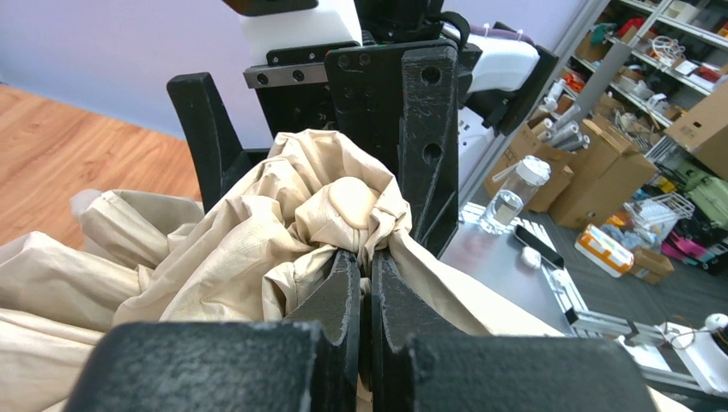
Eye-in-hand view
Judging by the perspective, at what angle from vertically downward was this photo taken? approx. 56 deg
